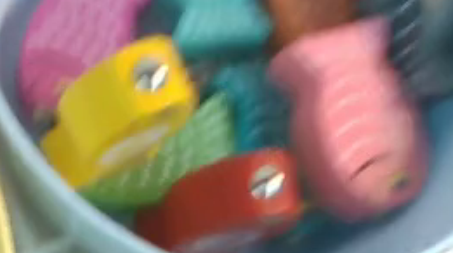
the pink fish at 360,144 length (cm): 4.0
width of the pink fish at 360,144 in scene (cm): 2.6
